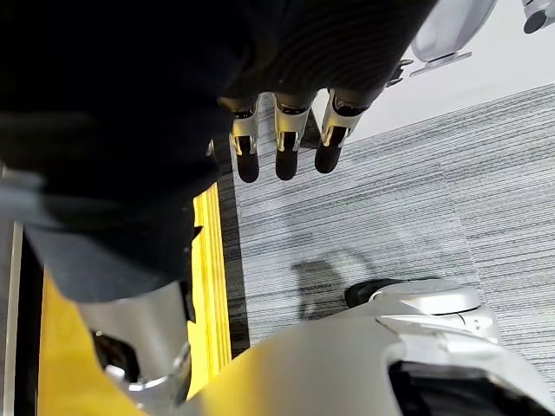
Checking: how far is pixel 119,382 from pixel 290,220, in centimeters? It's about 56.7 cm.
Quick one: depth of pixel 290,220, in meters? Pixel 290,220 sits about 0.640 m away.
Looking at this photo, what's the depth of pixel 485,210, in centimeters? Close to 49.9 cm.
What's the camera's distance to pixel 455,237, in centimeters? Estimated at 51.1 cm.
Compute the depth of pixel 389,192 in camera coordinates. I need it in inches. That's 22.1 in.
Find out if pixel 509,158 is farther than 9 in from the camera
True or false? true
